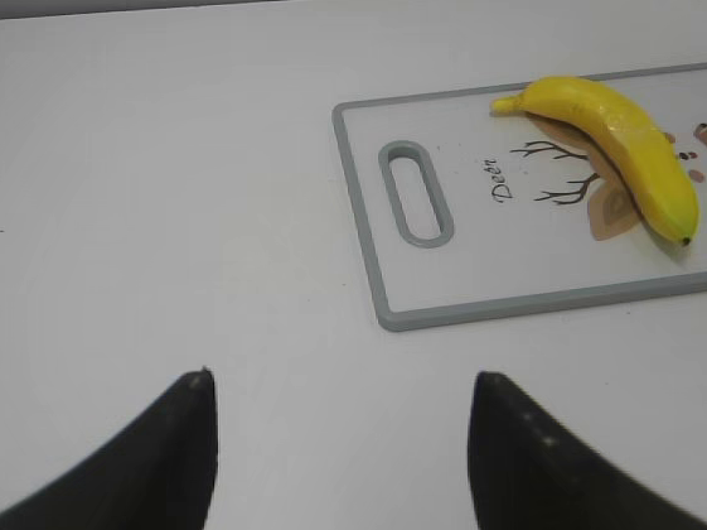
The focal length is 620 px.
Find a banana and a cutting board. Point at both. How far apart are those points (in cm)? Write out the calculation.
Banana: at (623, 129), depth ≈ 45.4 cm
Cutting board: at (492, 217), depth ≈ 44.5 cm
Offset in the image plane ≈ 11.6 cm
Depth offset = 45.4 - 44.5 = 0.9 cm
Straight-line distance = √(offset in the image plane² + depth offset²) = √(11.6² + 0.9²) = 11.6 cm
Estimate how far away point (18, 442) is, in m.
0.353
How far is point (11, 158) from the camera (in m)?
0.507
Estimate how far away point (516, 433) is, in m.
0.102
